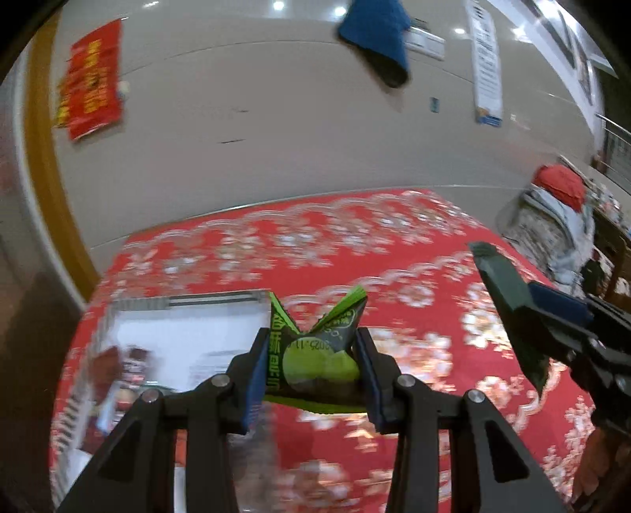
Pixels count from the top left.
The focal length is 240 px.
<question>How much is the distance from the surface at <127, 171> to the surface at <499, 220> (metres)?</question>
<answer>1.427 metres.</answer>
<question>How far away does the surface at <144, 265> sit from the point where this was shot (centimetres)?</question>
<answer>35.9 centimetres.</answer>
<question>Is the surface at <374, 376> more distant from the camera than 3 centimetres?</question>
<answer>Yep.</answer>
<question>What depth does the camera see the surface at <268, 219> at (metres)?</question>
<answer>0.472 metres.</answer>
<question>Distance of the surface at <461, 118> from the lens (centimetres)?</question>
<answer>55.3 centimetres.</answer>
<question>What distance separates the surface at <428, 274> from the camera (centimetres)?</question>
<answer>33.2 centimetres.</answer>
